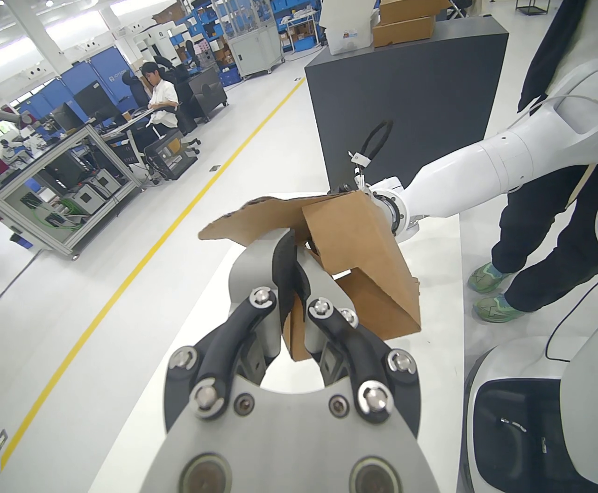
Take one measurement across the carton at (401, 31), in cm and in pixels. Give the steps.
Actual size: about 21.6 cm
Edges: (373, 36), (434, 26)
Size in pixels = sqrt((434 - 373)^2 + (36 - 26)^2) = 62 px
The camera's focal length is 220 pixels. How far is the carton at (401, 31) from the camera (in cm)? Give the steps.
Depth = focal length * actual size / size in pixels = 220 * 21.6 / 62 = 76.6 cm
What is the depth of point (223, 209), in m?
2.038
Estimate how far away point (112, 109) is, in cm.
224.1
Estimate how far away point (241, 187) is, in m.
2.179
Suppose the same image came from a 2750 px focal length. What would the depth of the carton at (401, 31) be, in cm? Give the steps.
Depth = focal length * actual size / size in pixels = 2750 * 21.6 / 62 = 958.1 cm
